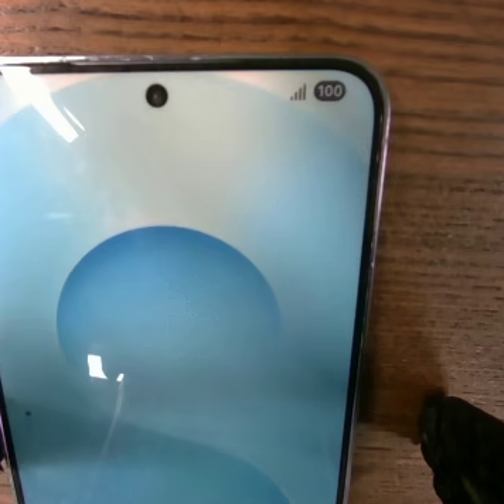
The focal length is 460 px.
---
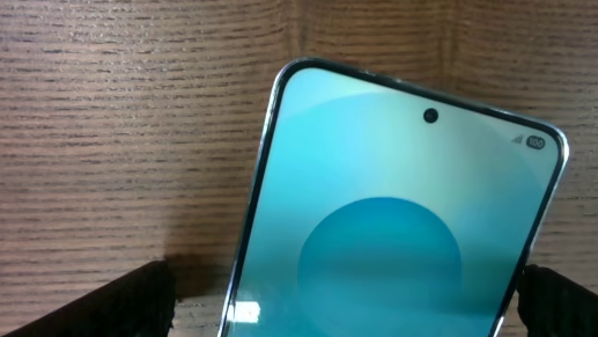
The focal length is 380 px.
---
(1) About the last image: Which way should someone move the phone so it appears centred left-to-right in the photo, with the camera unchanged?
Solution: left
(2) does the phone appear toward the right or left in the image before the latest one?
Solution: left
